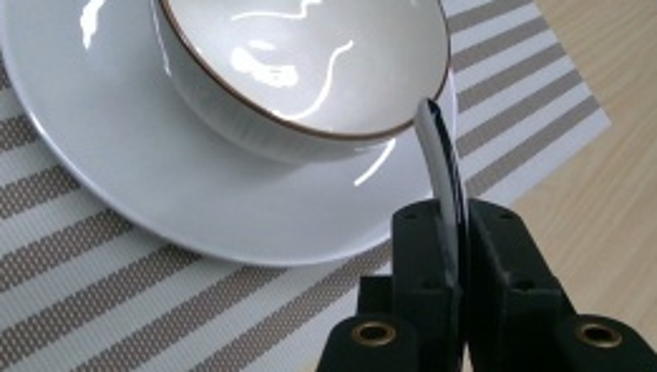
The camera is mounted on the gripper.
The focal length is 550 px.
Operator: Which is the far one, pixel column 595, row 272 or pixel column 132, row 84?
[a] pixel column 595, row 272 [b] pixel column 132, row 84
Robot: a
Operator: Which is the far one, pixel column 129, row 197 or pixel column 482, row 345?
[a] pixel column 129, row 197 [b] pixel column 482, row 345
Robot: a
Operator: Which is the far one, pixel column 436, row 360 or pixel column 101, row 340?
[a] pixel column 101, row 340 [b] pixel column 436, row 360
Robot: a
